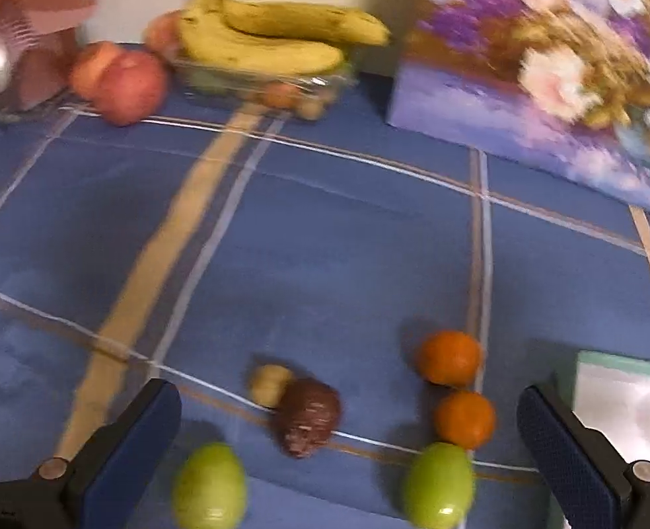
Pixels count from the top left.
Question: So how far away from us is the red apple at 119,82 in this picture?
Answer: About 0.322 m.

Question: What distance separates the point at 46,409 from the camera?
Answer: About 0.203 m.

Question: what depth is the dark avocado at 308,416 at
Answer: About 0.201 m.

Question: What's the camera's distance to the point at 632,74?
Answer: About 0.275 m.

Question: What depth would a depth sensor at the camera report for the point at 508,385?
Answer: About 0.242 m.

